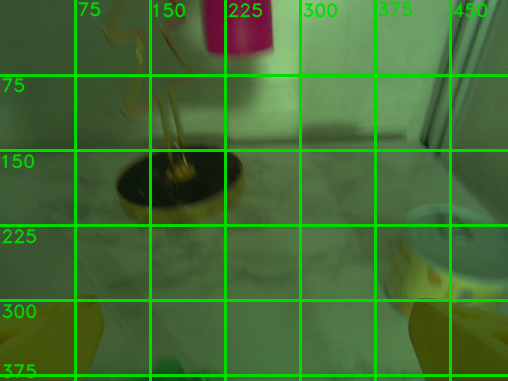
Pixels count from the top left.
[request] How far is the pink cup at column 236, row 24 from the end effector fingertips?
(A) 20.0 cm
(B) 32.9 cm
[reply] (B) 32.9 cm
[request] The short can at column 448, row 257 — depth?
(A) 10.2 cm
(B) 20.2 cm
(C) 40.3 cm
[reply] (B) 20.2 cm
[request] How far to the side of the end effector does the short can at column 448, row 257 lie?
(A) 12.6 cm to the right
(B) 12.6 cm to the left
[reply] (A) 12.6 cm to the right
